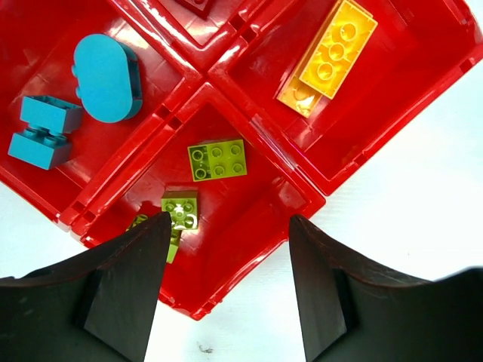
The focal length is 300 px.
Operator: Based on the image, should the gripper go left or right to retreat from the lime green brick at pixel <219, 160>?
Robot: right
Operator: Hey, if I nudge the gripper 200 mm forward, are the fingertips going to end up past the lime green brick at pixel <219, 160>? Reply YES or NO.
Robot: YES.
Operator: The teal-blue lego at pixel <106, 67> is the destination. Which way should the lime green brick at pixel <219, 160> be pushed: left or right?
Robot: left
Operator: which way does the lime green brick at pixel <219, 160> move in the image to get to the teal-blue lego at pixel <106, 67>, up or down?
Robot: up
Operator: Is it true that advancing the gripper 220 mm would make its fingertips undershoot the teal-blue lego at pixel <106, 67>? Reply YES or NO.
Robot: NO.
